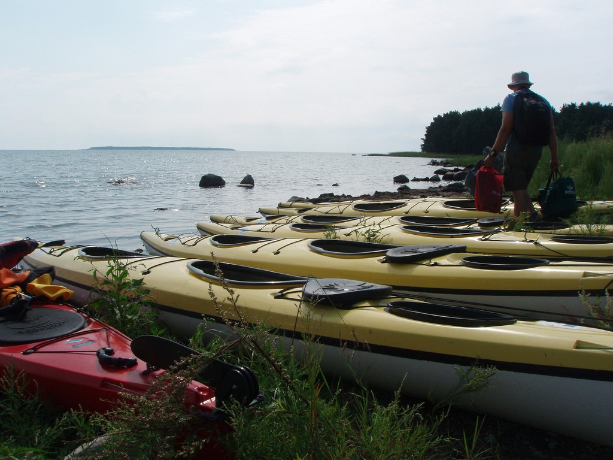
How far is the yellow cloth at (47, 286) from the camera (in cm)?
332.8
